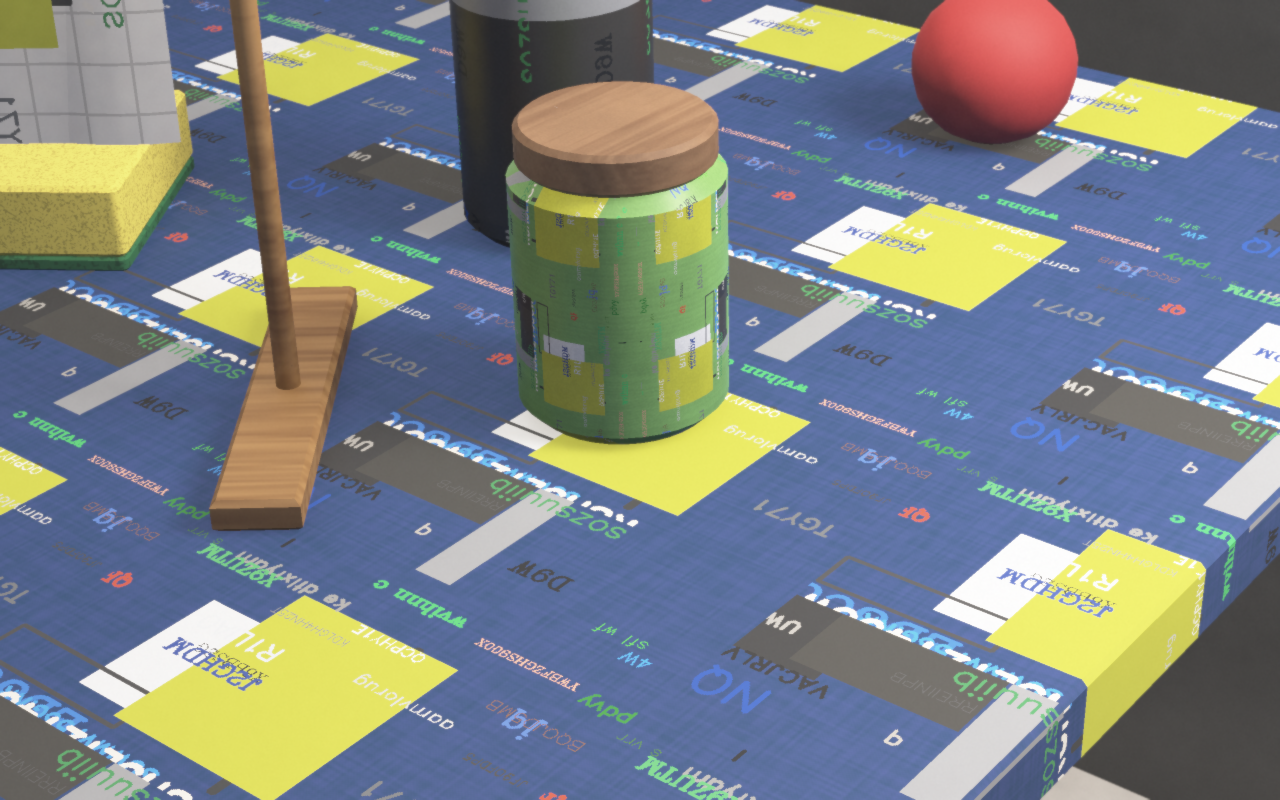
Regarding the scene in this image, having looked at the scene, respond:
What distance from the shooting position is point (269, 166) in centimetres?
74.5

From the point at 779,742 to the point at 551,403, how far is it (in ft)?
0.607

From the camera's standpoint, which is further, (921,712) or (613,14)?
(613,14)

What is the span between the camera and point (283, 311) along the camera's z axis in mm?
771

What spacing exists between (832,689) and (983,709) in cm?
4.4

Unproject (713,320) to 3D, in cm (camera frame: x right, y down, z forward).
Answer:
(2.5, -2.7, 75.9)

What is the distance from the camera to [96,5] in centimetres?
70.4

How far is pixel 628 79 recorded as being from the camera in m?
0.877

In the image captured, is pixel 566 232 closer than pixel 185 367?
Yes

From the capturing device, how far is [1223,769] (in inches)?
61.89

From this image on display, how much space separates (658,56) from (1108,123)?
0.229m

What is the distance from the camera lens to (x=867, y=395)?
79.6 cm

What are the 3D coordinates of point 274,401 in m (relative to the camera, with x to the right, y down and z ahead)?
(-0.129, 0.001, 0.779)

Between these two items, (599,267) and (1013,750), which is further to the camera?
(599,267)

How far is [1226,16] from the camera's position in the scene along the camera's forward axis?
1.336 metres

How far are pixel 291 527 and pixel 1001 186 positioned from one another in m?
0.379

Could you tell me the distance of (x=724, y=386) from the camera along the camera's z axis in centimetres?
78.1
